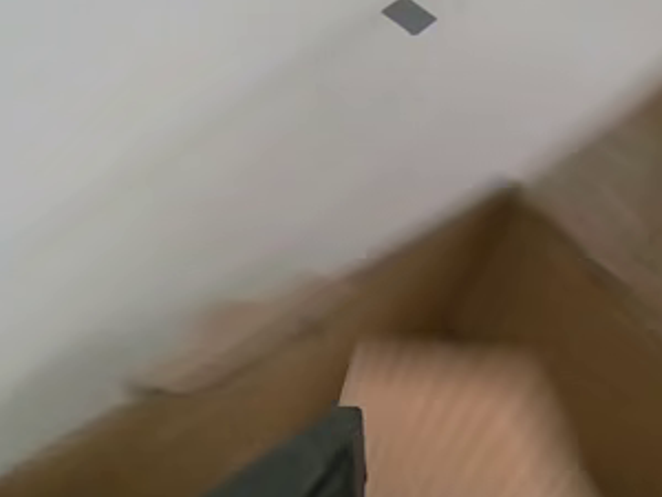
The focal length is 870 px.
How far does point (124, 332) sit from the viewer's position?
36.3cm

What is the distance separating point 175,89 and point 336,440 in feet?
1.236

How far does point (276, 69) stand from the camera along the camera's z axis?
1.536ft

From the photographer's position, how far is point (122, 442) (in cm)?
22.9

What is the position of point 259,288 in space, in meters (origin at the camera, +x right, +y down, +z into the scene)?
(-0.030, 0.018, 0.385)

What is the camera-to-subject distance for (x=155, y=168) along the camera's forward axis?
41.6cm

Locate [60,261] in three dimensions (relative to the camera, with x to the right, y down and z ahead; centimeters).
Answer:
(-11.0, 0.6, 37.9)

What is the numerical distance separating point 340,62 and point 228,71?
0.201ft

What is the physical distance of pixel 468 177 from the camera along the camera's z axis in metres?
0.446

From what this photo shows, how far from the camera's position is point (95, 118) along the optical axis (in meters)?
0.429

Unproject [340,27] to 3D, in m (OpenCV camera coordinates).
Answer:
(0.007, -0.123, 0.498)

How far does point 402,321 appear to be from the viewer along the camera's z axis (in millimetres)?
282

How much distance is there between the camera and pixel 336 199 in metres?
0.422

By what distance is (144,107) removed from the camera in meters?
0.438
